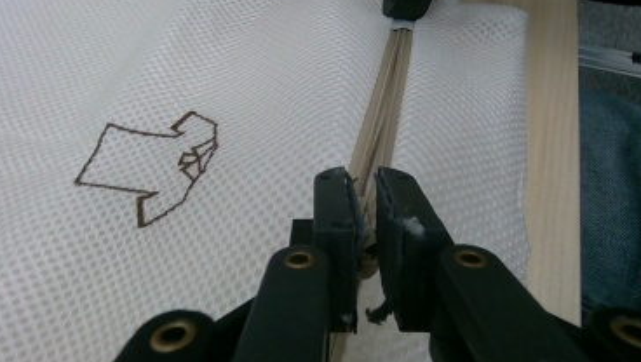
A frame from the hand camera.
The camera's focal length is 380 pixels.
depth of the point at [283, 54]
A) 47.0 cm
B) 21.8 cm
B
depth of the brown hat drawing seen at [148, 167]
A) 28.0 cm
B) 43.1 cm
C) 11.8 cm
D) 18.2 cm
D
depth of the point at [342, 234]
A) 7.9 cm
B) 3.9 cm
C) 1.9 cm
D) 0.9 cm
A
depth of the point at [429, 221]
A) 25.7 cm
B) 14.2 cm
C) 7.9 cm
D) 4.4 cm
C
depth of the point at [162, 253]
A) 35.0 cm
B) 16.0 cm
B
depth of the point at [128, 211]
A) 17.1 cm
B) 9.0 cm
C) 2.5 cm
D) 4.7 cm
A
